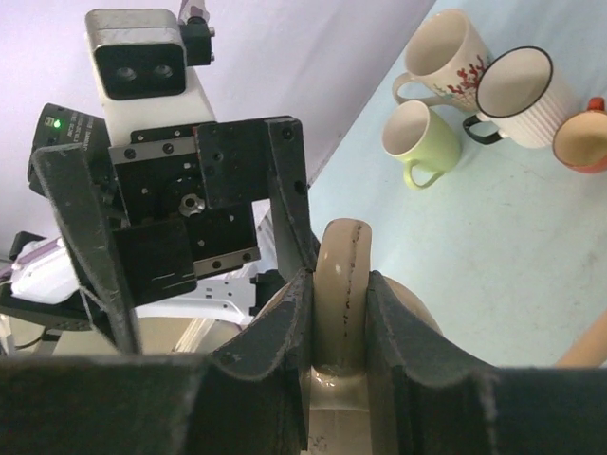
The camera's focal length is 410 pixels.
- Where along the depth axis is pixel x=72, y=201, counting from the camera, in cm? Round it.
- That's 21 centimeters.
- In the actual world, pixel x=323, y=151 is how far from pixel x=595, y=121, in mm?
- approx 566 millimeters
